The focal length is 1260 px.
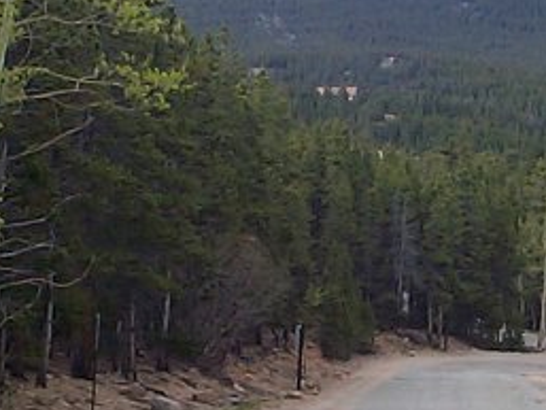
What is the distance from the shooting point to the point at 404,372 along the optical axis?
5442 centimetres

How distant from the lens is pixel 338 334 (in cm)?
5975

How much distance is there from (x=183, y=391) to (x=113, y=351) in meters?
2.27

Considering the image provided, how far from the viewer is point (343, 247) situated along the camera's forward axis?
64.6m

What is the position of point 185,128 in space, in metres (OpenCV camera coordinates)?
(-2.09, -1.84, 30.42)

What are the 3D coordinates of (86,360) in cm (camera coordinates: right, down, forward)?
(-466, 387, 3183)

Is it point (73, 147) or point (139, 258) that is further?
point (139, 258)

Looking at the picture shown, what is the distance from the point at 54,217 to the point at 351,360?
42513 mm

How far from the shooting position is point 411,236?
257ft

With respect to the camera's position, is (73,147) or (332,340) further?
(332,340)

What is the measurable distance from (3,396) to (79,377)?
7.29m

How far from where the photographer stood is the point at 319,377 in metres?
50.2

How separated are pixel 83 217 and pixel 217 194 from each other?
433 inches

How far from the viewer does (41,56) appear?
18498 millimetres

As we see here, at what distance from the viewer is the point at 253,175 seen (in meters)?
43.8

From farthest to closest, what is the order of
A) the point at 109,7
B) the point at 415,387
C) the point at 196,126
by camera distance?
the point at 415,387 > the point at 196,126 > the point at 109,7

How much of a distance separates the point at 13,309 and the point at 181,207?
354 inches

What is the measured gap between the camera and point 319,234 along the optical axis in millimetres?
64619

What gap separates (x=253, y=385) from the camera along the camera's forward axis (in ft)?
138

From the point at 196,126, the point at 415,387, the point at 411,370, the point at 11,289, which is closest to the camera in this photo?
the point at 11,289

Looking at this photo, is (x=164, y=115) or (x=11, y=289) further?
(x=164, y=115)

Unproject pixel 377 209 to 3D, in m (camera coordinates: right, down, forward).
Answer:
(6.40, 0.26, 77.14)

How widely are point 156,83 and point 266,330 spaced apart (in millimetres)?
45578
